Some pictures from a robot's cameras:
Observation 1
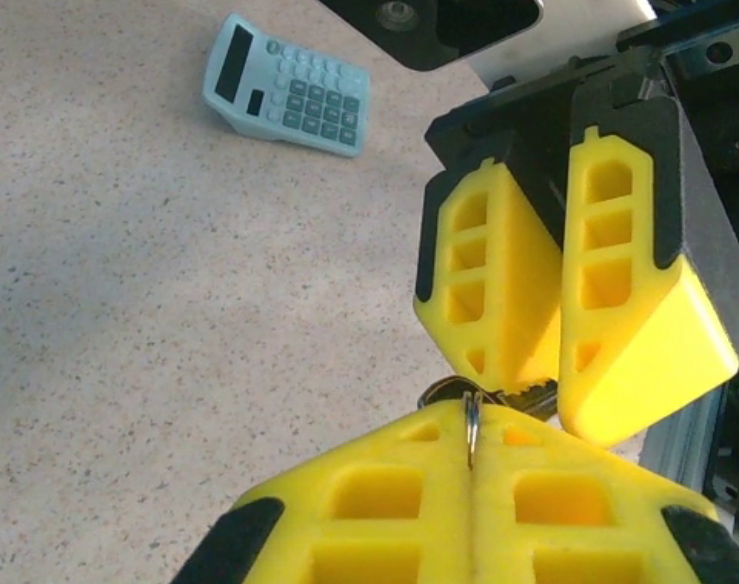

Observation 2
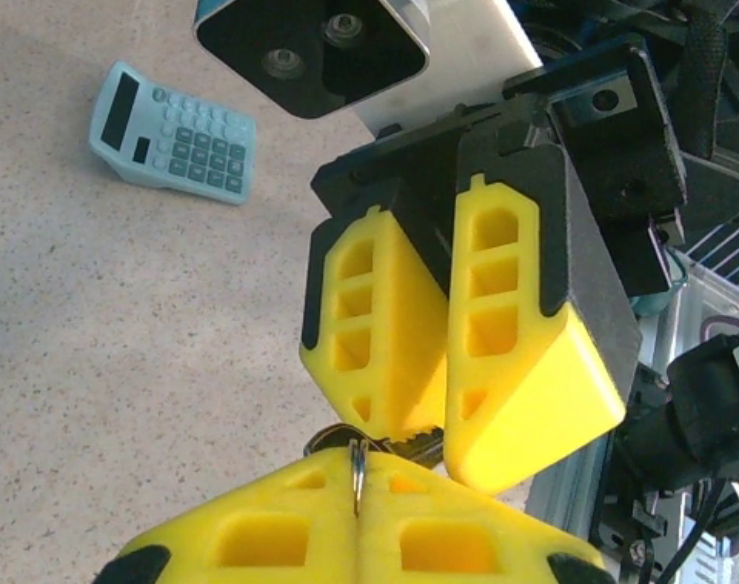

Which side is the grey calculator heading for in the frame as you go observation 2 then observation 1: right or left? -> right
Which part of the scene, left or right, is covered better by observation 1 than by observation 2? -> left
